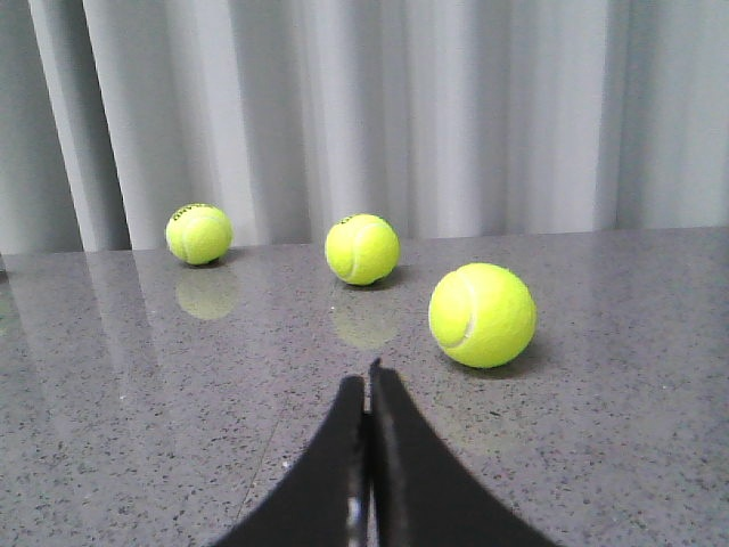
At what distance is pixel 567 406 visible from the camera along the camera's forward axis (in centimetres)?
31.6

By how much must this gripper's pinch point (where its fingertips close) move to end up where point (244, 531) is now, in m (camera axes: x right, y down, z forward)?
(-0.016, -0.001, -0.052)

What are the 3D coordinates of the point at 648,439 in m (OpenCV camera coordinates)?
(0.145, 0.090, 0.285)

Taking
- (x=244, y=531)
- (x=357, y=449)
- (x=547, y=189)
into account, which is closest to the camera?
(x=244, y=531)

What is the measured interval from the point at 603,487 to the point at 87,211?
653 millimetres

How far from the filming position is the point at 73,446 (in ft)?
1.029

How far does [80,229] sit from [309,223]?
288 mm

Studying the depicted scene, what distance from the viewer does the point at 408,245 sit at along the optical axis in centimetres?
64.0

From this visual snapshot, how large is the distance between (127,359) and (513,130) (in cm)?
47.0

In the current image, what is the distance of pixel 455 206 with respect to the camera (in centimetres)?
65.5

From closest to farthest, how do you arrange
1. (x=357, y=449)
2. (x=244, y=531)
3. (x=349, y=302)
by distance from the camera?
(x=244, y=531), (x=357, y=449), (x=349, y=302)

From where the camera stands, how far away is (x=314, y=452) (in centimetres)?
8.3

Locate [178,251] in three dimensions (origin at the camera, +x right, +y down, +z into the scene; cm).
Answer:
(-19.5, -1.0, 60.1)

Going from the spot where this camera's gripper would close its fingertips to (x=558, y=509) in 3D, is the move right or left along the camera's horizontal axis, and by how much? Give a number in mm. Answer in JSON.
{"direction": "right", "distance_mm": 82}

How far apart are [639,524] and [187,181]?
0.611m

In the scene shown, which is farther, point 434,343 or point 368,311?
point 368,311

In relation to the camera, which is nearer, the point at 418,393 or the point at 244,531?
the point at 244,531

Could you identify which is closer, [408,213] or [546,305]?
[546,305]

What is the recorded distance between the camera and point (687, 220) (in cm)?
63.8

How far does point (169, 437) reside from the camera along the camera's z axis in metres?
0.315

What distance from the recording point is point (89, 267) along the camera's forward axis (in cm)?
63.7

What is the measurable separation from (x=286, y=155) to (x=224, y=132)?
0.075 metres

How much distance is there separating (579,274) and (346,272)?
212mm

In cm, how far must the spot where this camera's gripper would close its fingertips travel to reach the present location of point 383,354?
27.6

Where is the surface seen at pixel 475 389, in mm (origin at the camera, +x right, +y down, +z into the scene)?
(69, 78, 340)

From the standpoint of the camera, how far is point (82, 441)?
31.8 cm

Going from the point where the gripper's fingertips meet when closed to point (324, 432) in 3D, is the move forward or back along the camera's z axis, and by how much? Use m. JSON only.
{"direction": "back", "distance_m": 0.028}
